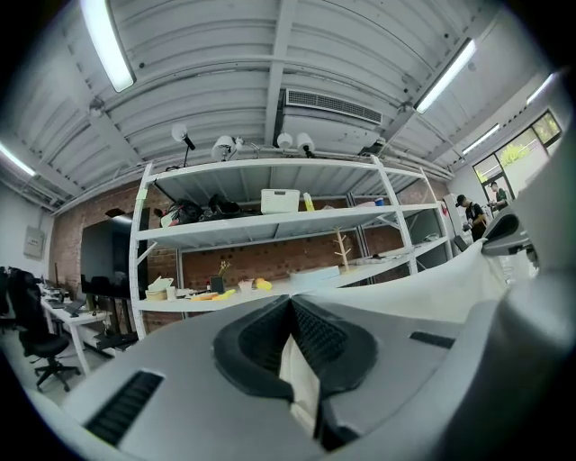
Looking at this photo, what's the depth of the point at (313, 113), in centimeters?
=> 119 cm
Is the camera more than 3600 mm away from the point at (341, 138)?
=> no
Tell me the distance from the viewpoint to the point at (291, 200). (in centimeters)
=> 81 cm
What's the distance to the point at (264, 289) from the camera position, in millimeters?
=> 699 mm
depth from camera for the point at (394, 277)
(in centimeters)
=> 151 cm
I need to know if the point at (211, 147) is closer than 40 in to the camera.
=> no
